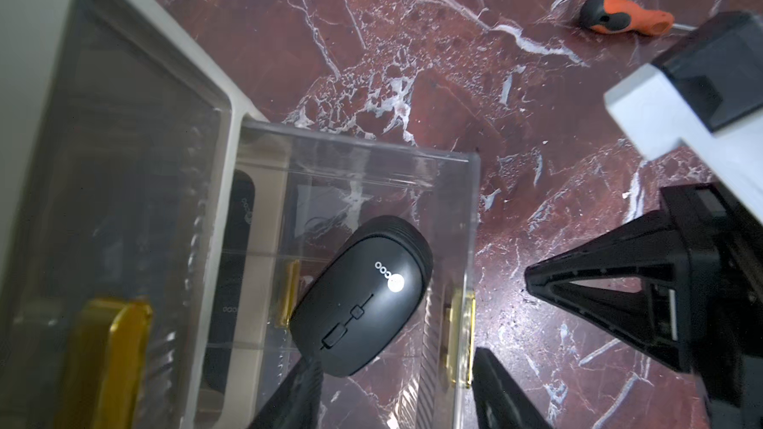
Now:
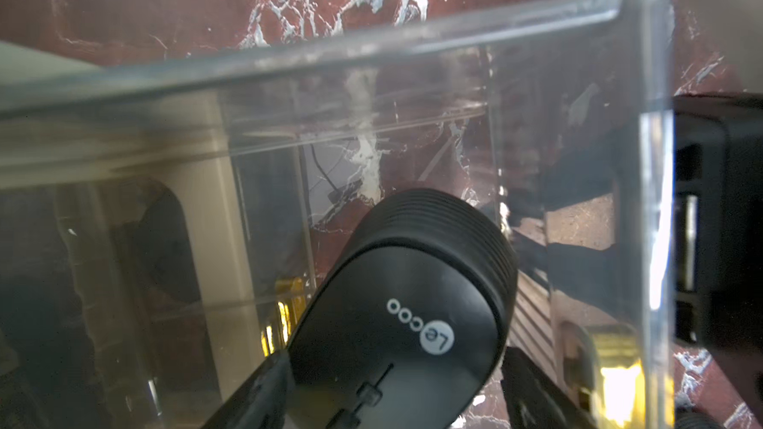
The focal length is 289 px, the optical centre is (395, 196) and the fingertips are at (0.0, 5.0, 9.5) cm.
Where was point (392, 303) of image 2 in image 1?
[378, 263]
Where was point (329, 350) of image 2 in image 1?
[337, 287]
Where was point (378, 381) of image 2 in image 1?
[363, 304]
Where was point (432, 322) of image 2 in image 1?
[395, 274]
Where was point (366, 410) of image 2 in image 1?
[353, 322]
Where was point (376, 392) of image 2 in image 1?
[361, 310]
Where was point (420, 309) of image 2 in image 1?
[390, 268]
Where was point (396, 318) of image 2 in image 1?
[378, 271]
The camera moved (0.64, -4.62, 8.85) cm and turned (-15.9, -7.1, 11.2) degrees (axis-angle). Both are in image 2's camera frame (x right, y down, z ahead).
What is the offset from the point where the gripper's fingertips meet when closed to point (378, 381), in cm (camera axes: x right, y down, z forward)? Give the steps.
Match in image 1: (363, 304)
Lens distortion: small
Corrected for the turn = (363, 304) rotated by (15.9, 7.1, -11.2) degrees = (412, 220)
Parallax in y = 220 - 381 = -161 px
Pixels from centre = 220 - 196 = 24 px
Depth = (focal length * move down - pixels from centre * move ahead) / parallax = (289 * (-4.62) - 24 * 8.85) / (-161) = (-1335.18 - 212.4) / (-161) = -1547.58 / (-161) = 9.6 cm
Right of the camera ≈ -0.6 cm
Down from the camera ≈ 5.8 cm
From the fingertips = (right, down, depth) - fingertips = (-0.6, 5.8, 9.6) - (0.0, 5.0, 9.5) = (-0.6, 0.8, 0.1) cm
Is that point where the fingertips would close? yes
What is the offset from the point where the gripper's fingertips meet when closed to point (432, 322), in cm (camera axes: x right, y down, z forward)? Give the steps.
Match in image 1: (395, 274)
Lens distortion: small
Corrected for the turn = (395, 274) rotated by (15.9, 7.1, -11.2) degrees = (437, 188)
Parallax in y = 188 - 322 = -134 px
Pixels from centre = 188 - 196 = -8 px
Depth = (focal length * move down - pixels from centre * move ahead) / parallax = (289 * (-4.62) - (-8) * 8.85) / (-134) = (-1335.18 - (-70.8)) / (-134) = -1264.38 / (-134) = 9.4 cm
Right of the camera ≈ 1.2 cm
Down from the camera ≈ 3.9 cm
From the fingertips = (right, down, depth) - fingertips = (1.2, 3.9, 9.4) - (0.0, 5.0, 9.5) = (1.2, -1.1, -0.1) cm
Is that point where the fingertips would close? maybe
